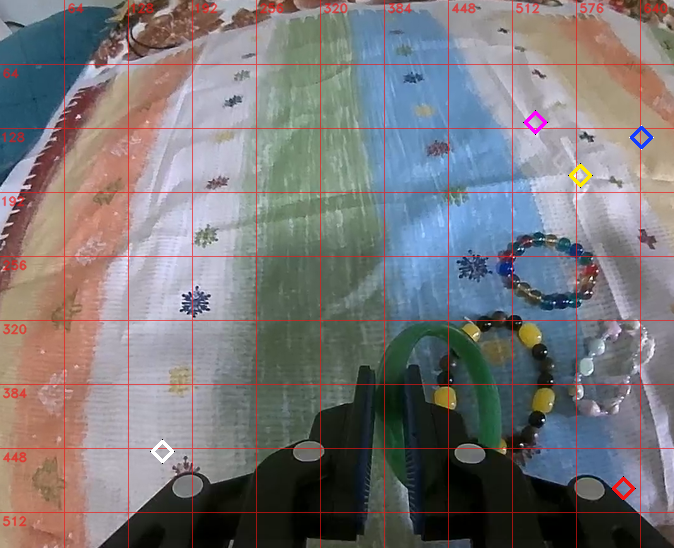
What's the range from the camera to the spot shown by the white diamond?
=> 199 millimetres
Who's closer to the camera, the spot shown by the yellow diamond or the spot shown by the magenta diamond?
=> The spot shown by the yellow diamond
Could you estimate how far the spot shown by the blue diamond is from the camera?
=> 276 millimetres
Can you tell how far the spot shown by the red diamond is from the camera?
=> 147 millimetres
